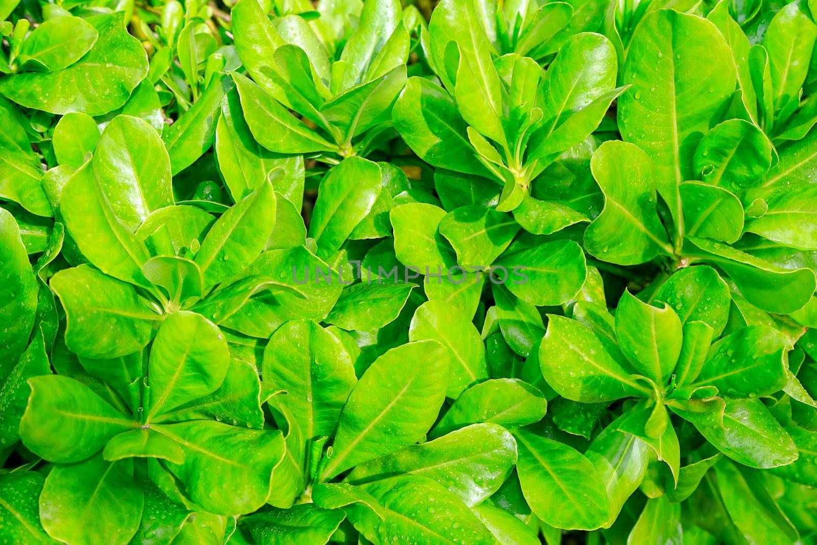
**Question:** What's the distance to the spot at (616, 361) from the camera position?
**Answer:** 65.1cm

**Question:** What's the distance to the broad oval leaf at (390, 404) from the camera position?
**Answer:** 61.3cm

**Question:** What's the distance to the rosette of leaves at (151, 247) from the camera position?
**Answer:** 63.4cm

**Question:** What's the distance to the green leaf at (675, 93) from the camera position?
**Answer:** 69.1cm

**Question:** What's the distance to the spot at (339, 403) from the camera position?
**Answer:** 63.5cm

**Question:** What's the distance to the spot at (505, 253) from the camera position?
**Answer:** 70.8cm

